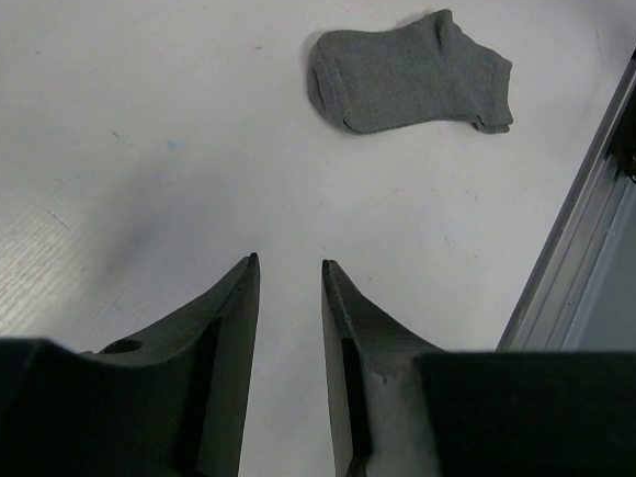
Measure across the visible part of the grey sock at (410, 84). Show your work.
Actual size: about 9.1 cm
Edges: (410, 24), (410, 125)
Apparent size = 125 - 24 = 101 px
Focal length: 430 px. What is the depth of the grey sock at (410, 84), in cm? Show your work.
Depth = focal length * actual size / apparent size = 430 * 9.1 / 101 = 38.7 cm
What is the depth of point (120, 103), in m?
0.28
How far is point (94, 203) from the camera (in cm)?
27.4
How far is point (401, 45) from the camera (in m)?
0.39
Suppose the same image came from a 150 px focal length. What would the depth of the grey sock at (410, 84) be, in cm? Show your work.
Depth = focal length * actual size / apparent size = 150 * 9.1 / 101 = 13.5 cm
